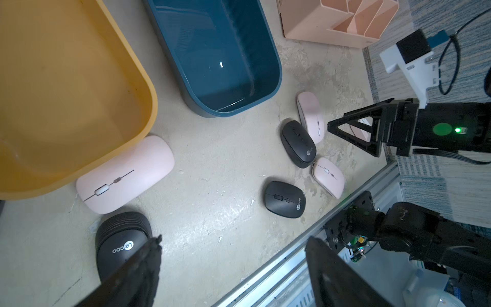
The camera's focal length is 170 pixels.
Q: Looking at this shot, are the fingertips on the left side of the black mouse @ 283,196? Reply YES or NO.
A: YES
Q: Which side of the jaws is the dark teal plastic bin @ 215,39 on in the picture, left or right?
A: Left
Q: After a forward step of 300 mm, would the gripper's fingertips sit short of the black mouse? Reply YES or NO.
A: NO
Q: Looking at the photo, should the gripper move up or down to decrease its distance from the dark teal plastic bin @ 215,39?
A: Up
